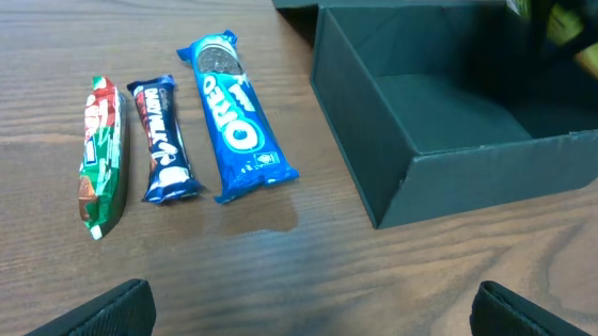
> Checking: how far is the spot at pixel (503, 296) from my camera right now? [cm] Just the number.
8.0
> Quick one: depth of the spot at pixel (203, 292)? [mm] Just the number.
210
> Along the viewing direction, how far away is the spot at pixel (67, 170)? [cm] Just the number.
26.1
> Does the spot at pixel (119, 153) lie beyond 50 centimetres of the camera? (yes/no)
No.
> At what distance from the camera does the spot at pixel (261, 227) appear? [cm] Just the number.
24.3
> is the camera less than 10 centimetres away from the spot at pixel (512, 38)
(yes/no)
No.
